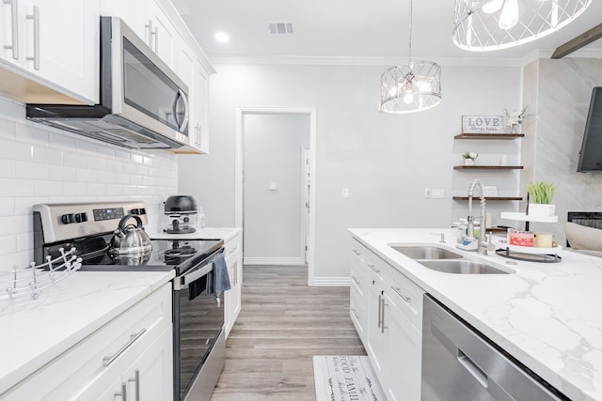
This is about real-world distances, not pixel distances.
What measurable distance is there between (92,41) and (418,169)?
3504 millimetres

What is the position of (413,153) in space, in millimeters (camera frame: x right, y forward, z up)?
(1415, 3803, 592)

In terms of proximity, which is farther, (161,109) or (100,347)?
(161,109)

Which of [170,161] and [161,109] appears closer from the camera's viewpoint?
[161,109]

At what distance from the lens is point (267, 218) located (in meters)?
4.84

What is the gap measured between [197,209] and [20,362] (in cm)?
202

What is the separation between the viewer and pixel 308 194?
4.82m

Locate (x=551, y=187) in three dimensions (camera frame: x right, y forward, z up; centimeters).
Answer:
(130, 157, 7)

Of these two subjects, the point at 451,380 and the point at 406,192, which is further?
the point at 406,192

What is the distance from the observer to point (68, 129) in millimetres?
1390

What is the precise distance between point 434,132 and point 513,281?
304 centimetres

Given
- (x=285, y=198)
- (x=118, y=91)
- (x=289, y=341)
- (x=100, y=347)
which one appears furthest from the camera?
(x=285, y=198)

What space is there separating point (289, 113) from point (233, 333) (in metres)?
2.55

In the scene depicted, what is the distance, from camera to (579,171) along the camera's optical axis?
352 cm

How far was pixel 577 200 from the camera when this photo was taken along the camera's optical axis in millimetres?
3641

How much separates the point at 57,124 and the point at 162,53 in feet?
2.43

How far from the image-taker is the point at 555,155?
3602 millimetres

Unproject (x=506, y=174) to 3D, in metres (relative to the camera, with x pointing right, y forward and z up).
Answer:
(2.60, 3.82, 0.33)

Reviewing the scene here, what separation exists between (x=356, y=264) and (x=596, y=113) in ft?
11.2

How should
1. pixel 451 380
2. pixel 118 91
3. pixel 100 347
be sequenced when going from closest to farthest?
pixel 100 347 → pixel 451 380 → pixel 118 91

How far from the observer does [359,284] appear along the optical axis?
2.29 m

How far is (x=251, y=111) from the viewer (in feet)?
12.2

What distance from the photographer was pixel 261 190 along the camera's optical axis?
482cm
